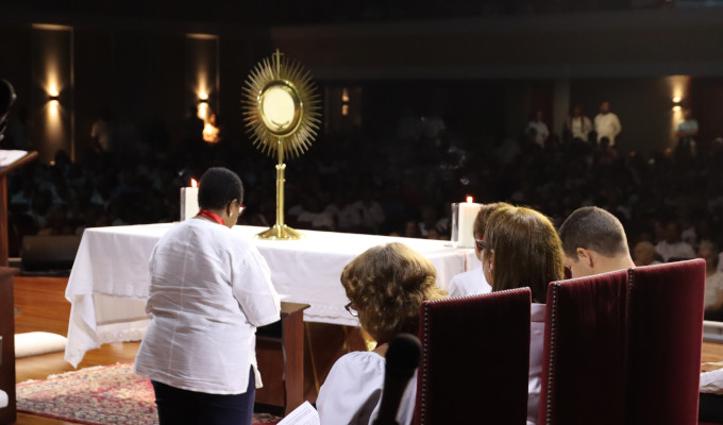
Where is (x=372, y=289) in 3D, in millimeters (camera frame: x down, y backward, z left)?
(160, -2068, -23)

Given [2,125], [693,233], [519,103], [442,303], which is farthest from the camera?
[519,103]

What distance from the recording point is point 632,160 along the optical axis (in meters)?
8.14

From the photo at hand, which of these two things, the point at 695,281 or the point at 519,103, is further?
the point at 519,103

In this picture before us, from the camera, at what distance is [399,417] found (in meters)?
2.10

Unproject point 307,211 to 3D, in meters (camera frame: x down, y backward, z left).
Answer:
(0.00, -9.23, 0.50)

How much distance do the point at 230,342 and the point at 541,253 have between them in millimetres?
1113

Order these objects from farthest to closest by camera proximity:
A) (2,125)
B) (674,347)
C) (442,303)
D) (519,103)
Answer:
(519,103) > (2,125) > (674,347) > (442,303)

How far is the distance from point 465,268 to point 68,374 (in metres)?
2.24

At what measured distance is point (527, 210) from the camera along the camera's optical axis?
8.03ft

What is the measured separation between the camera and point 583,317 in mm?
2434

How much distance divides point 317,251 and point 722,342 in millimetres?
3298

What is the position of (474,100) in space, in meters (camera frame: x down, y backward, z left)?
(-1.04, -9.23, -1.05)

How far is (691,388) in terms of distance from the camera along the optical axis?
2873mm

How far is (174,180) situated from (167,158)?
1.10 ft

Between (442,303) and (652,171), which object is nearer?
(442,303)

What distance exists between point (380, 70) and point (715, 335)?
4.47 metres

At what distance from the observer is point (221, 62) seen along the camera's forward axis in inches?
403

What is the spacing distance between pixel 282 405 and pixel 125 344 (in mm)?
1803

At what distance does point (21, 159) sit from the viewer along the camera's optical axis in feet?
18.0

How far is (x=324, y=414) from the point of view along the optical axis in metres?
2.00

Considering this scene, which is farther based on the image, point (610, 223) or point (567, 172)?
point (567, 172)

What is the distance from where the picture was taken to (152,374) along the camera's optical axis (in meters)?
3.05
